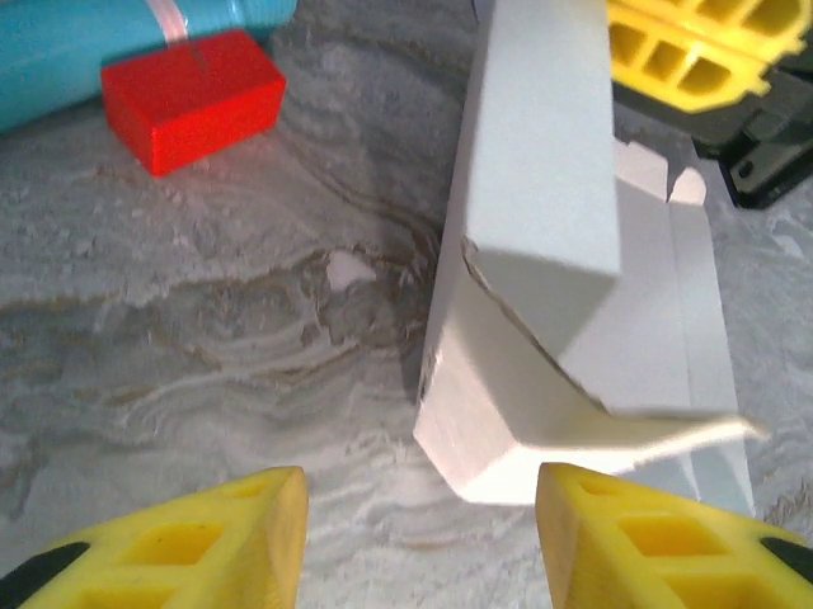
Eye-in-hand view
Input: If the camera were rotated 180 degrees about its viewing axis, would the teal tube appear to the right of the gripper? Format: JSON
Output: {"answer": "yes"}
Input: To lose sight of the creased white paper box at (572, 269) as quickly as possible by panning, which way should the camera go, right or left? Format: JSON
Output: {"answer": "left"}
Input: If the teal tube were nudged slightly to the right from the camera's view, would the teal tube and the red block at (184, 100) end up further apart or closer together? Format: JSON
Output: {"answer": "closer together"}
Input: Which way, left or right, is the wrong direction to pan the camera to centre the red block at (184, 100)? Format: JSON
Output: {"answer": "right"}
